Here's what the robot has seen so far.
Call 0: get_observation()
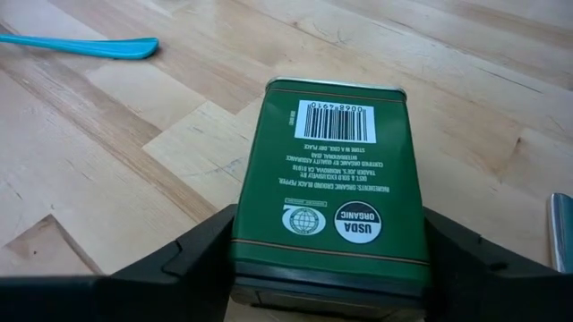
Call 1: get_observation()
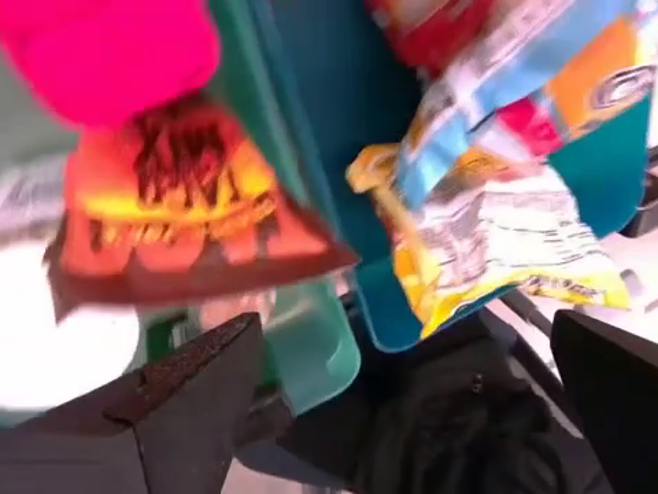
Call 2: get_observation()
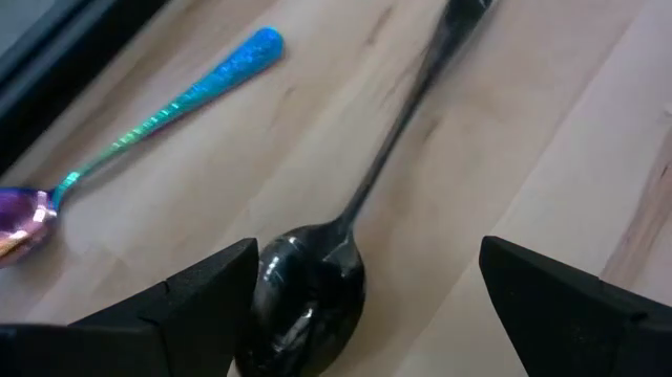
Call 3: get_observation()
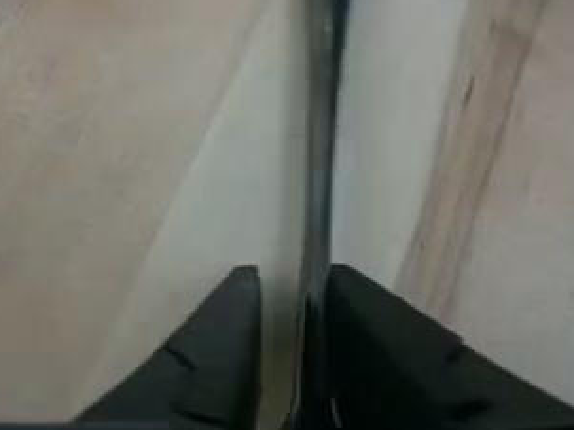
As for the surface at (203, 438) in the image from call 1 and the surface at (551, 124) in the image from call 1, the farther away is the surface at (551, 124) in the image from call 1.
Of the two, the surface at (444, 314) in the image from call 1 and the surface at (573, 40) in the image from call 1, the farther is the surface at (444, 314) in the image from call 1.
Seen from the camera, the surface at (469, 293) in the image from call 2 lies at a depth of 13 cm.
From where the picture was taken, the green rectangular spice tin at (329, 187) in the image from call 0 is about 9 cm away.
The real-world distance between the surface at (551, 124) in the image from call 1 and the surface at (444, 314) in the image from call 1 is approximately 9 cm.
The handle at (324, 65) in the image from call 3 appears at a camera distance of 10 cm.
